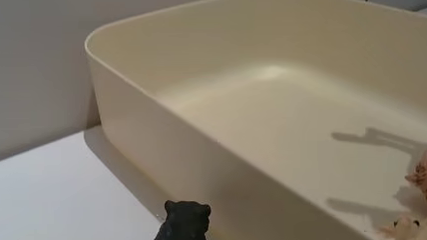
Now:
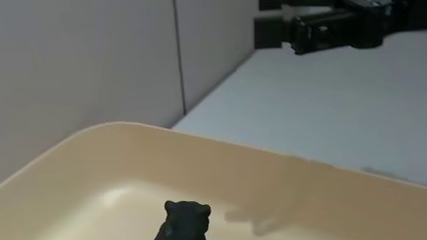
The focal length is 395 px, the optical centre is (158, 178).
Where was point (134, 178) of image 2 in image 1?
[295, 58]
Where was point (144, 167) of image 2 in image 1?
[311, 46]
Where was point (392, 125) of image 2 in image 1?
out of view
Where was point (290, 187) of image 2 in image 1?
out of view
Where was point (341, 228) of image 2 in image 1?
out of view
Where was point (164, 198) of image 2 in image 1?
[323, 83]
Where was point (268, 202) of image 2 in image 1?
out of view
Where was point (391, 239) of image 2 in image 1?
out of view
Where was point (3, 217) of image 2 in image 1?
[170, 39]
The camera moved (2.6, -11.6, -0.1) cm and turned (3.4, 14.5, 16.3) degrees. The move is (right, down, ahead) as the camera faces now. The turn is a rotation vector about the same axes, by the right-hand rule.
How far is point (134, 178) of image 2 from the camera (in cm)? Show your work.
Match in image 1: (295, 58)
Lens distortion: small
With the camera's turn undone = (295, 58) rotated by (-3.4, -14.5, -16.3) degrees = (157, 70)
Disparity in y = 70 − 178 = -108 px
Pixels from centre = 70 − 178 = -108 px
Depth = (focal length × move down − pixels from centre × move ahead) / disparity = (395 × (-11.6) − (-108) × (-0.1)) / (-108) = (-4582 − 10.8) / (-108) = -4592.8 / (-108) = 42.5 cm
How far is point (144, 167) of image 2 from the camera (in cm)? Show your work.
Match in image 1: (311, 46)
Lens distortion: small
With the camera's turn undone = (311, 46) rotated by (-3.4, -14.5, -16.3) degrees = (168, 56)
Disparity in y = 56 − 167 = -111 px
Pixels from centre = 56 − 178 = -122 px
Depth = (focal length × move down − pixels from centre × move ahead) / disparity = (395 × (-11.6) − (-122) × (-0.1)) / (-111) = (-4582 − 12.2) / (-111) = -4594.2 / (-111) = 41.4 cm
